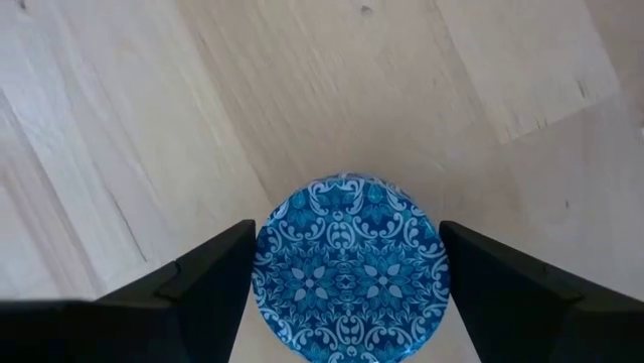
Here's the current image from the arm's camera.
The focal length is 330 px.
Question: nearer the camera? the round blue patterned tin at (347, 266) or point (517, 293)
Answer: point (517, 293)

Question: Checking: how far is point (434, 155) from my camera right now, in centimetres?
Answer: 12.5

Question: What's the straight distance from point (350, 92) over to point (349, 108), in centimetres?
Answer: 0.6

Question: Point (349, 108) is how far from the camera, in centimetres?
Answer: 12.7

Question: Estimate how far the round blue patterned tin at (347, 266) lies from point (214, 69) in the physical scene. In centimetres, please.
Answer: 9.4

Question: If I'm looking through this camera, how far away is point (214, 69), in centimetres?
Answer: 13.2

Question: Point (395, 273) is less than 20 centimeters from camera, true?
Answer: yes

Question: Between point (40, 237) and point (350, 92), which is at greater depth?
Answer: point (40, 237)

